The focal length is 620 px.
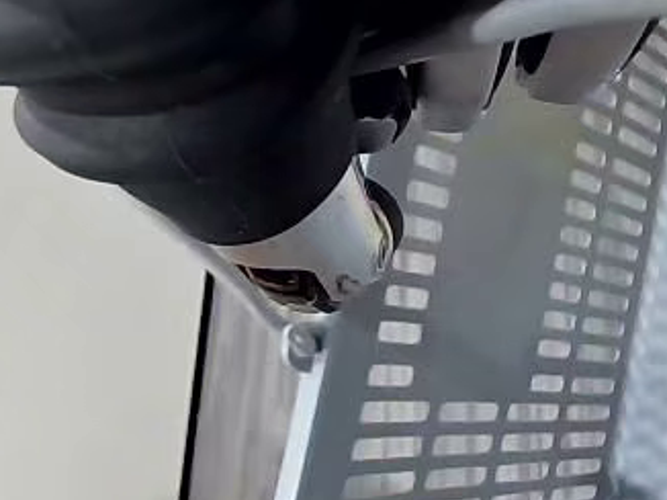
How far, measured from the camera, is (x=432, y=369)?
0.245 metres

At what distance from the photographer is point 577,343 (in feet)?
0.937

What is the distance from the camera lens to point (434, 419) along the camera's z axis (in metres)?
0.249

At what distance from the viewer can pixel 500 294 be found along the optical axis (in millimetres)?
258

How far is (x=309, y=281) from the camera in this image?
0.348ft

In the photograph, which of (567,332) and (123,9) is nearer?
(123,9)

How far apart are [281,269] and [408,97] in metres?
0.038

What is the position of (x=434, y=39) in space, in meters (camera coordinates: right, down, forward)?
(0.013, -0.028, 0.079)

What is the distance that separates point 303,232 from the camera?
90 millimetres

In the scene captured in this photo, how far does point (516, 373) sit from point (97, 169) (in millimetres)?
234

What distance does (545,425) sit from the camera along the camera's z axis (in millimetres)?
286

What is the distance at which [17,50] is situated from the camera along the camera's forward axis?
0.198ft

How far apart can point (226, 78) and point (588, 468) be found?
30.4cm

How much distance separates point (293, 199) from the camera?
8.1 centimetres

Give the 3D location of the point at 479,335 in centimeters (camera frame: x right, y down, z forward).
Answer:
(6.0, 3.4, 25.6)

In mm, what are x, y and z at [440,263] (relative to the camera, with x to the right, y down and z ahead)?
(41, 4, 236)

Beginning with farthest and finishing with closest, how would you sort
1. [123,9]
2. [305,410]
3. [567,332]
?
1. [567,332]
2. [305,410]
3. [123,9]

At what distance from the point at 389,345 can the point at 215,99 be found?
0.173 metres

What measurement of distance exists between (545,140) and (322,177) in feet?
0.635

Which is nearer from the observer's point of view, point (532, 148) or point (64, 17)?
point (64, 17)

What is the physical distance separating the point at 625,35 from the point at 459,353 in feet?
0.580

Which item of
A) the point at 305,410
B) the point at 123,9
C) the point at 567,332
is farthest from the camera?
the point at 567,332
